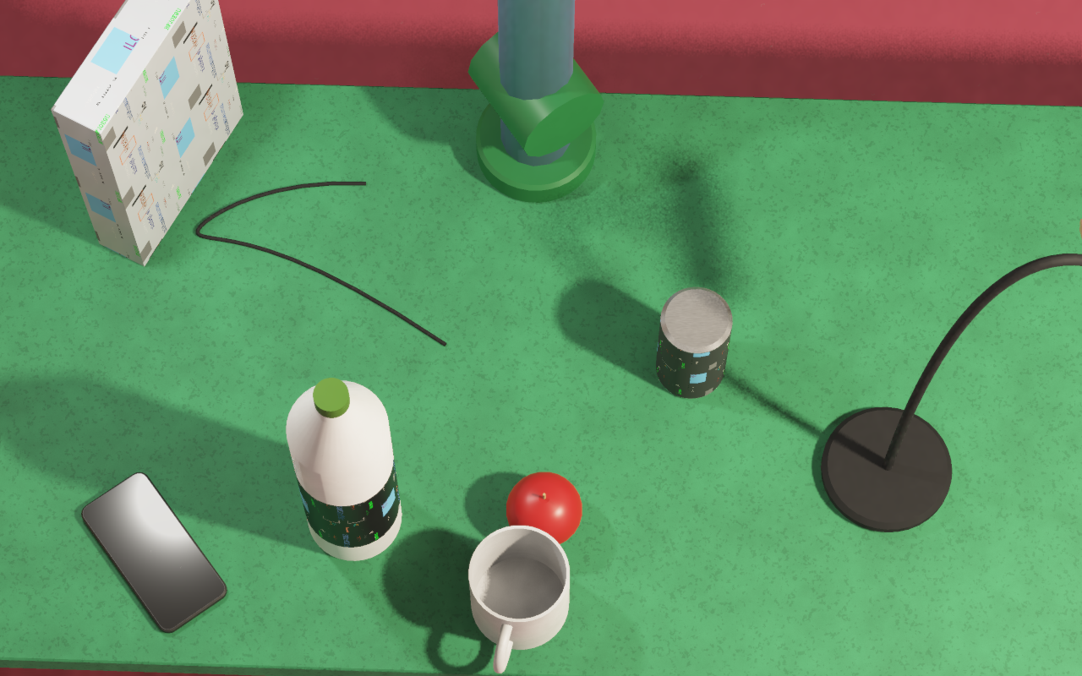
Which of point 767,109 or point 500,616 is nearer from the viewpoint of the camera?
point 500,616

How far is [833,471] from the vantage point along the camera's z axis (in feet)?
8.367

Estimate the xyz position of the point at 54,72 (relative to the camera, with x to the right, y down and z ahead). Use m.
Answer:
(-0.625, -0.342, 3.513)

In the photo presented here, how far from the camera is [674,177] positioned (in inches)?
105.79

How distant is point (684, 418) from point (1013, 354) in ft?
1.061

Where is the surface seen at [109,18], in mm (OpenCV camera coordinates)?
(-560, -415, 3544)

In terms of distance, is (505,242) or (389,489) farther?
(505,242)

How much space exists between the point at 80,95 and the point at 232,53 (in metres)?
1.132

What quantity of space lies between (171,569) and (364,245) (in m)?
0.374

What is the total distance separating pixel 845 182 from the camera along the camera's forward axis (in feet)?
8.808

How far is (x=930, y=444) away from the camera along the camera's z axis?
2560mm

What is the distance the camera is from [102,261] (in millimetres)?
2653

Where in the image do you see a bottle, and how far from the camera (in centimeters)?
(345, 469), 231.7 centimeters

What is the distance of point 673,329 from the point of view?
2.492m

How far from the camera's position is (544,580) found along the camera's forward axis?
2.524 m

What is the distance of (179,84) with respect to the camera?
2511mm

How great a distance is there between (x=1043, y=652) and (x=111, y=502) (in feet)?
2.863
